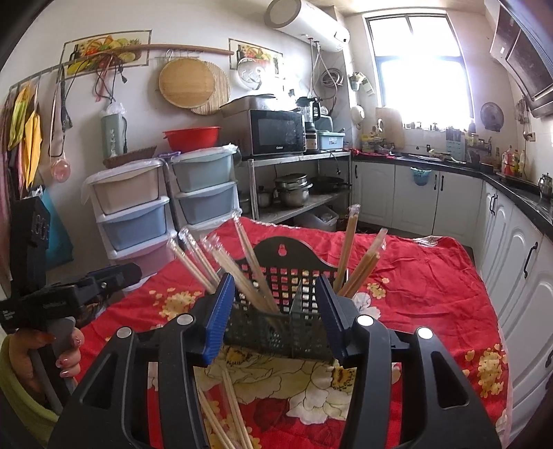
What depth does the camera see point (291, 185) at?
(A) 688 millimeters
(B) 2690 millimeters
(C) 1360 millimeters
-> (C) 1360 millimeters
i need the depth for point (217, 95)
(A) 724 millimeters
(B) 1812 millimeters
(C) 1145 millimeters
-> (C) 1145 millimeters
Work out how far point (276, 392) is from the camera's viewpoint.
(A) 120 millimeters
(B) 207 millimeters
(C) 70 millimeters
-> (B) 207 millimeters
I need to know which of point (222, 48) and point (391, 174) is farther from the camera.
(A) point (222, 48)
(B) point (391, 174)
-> (B) point (391, 174)
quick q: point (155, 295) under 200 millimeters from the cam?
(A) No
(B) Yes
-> (A) No
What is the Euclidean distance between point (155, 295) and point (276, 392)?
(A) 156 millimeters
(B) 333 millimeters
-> (B) 333 millimeters
